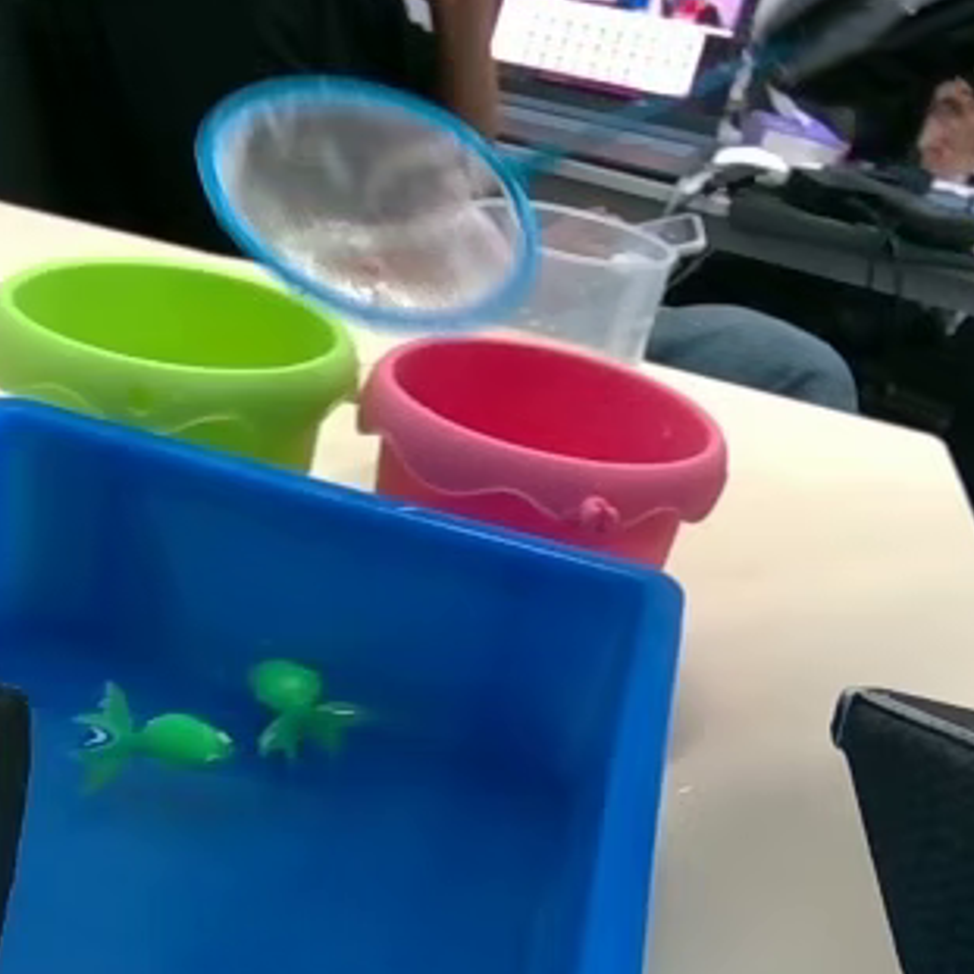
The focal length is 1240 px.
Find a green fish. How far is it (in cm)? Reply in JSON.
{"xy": [283, 687], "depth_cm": 35.3}
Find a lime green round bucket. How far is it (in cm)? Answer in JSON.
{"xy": [129, 367], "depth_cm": 37.2}
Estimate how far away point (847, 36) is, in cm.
30.3
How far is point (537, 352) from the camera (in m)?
0.456
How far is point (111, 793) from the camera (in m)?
0.322
